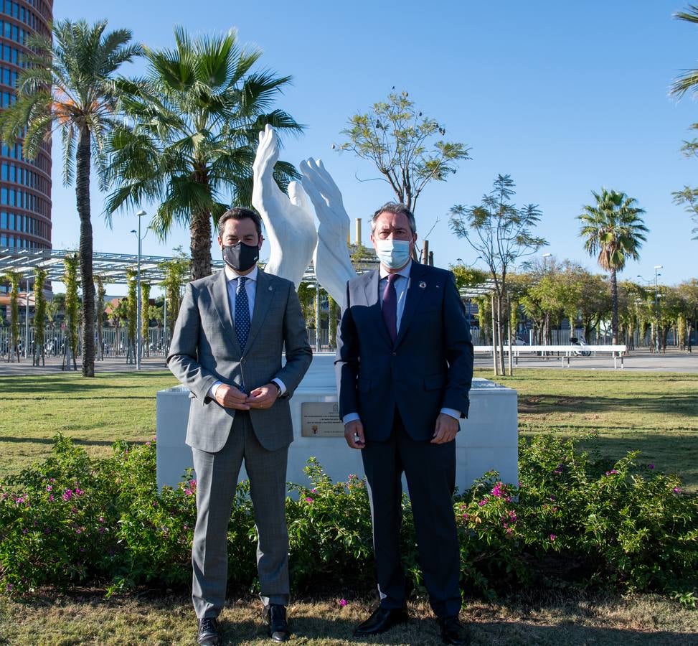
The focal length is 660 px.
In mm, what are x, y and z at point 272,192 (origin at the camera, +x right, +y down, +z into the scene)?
(-680, -1164, 5863)

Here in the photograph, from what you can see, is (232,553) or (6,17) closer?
(232,553)

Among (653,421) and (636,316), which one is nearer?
(653,421)

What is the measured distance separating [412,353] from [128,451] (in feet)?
13.3

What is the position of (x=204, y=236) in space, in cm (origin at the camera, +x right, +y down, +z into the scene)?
(-308, -184, 1395)

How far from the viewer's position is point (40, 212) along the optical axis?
249ft

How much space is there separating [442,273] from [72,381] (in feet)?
61.9

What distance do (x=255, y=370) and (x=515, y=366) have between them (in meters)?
25.1

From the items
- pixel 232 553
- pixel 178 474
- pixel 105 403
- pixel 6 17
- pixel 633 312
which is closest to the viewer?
pixel 232 553

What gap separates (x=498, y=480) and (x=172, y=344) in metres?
2.60

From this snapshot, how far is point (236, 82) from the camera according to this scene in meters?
13.5

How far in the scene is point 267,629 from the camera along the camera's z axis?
3244 millimetres

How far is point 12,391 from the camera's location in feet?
53.5

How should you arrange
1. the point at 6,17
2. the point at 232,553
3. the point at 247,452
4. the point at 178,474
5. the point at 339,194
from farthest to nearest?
the point at 6,17 → the point at 339,194 → the point at 178,474 → the point at 232,553 → the point at 247,452

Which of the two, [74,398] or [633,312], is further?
[633,312]

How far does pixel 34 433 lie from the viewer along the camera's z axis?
9.30 meters

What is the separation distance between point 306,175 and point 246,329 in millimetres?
3365

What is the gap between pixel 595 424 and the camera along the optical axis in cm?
1015

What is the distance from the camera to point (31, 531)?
3.84 metres

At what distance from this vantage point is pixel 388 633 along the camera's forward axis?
321 cm

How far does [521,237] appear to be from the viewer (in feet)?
57.0

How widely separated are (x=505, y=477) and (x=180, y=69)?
11.3 metres

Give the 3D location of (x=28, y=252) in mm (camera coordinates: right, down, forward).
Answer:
(-14916, -3287, 30516)
